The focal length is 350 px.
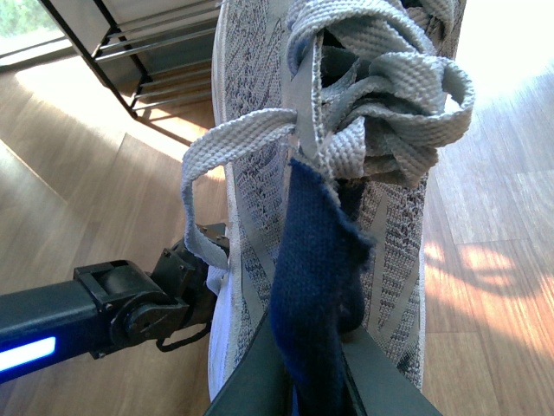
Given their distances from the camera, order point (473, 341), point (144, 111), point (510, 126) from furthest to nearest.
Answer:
1. point (144, 111)
2. point (510, 126)
3. point (473, 341)

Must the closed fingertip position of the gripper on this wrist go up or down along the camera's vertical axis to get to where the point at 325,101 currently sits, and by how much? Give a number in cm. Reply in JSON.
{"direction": "up", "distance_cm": 4.5}

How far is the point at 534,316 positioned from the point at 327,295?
59.6 centimetres

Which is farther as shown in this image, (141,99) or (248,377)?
(141,99)

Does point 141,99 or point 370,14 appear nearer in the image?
point 370,14

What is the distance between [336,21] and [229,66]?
8.5cm

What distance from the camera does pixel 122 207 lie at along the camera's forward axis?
80.4cm

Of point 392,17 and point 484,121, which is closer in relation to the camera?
point 392,17

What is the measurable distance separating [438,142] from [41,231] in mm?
968

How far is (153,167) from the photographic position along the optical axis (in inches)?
33.46

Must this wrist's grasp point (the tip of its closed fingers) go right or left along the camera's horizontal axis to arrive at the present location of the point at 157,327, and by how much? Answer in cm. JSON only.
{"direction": "left", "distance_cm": 12.7}

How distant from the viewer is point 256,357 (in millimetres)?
66

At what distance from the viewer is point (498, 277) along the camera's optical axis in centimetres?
54.5

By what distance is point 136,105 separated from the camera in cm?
101.6

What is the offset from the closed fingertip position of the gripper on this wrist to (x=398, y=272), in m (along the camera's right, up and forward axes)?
(0.030, 0.004, 0.008)

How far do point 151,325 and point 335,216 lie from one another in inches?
12.71

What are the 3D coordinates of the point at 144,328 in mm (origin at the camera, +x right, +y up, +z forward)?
(-128, -112, 332)

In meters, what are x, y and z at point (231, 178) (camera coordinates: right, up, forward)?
(-0.016, 0.012, 0.122)

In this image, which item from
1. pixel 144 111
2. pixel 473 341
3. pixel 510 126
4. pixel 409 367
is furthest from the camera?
pixel 144 111

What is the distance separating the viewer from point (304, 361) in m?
0.062

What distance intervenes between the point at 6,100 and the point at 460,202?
1476mm

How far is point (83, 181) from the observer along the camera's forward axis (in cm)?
88.5

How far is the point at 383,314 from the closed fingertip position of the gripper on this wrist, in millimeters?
27

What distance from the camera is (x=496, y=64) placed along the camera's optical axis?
806 millimetres

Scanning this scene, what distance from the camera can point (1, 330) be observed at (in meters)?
0.257

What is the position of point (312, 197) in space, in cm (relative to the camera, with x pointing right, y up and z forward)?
(0.6, 0.3, 6.3)

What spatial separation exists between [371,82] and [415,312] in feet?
0.240
